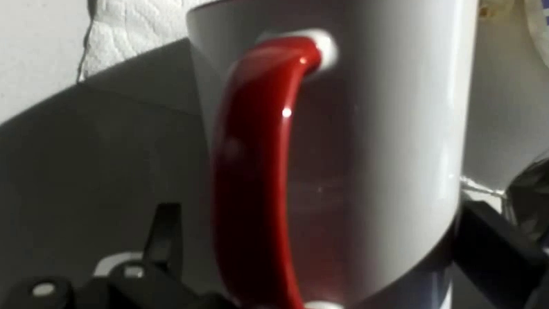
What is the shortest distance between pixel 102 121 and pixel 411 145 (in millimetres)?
111

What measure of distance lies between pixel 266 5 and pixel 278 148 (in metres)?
0.03

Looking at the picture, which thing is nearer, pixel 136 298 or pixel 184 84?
pixel 136 298

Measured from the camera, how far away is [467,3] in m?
0.12

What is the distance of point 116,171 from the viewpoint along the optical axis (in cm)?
18.4

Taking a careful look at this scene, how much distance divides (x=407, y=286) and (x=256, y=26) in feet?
0.26

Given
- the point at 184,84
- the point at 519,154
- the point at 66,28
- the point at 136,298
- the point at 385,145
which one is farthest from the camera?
the point at 519,154

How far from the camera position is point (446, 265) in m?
0.15

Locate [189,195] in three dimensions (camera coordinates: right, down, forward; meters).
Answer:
(-0.034, 0.016, 0.199)

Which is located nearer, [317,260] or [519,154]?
[317,260]

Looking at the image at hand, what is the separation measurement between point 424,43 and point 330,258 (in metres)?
0.06

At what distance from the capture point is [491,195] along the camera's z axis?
280 millimetres

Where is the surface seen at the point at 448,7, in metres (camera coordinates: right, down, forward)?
(0.039, -0.033, 0.119)

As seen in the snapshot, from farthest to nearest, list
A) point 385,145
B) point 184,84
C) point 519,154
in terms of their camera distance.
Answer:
point 519,154
point 184,84
point 385,145

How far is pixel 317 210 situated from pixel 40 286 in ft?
0.22

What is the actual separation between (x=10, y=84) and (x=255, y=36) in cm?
9.6

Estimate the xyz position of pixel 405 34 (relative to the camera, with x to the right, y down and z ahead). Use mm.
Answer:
(29, -26, 116)

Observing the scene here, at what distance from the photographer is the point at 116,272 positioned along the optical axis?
112mm

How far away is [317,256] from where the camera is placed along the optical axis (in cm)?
13.3

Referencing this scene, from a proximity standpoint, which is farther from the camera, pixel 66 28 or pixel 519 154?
pixel 519 154

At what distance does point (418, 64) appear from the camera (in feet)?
0.39

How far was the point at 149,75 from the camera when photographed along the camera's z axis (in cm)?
18.8

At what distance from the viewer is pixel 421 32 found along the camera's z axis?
117mm
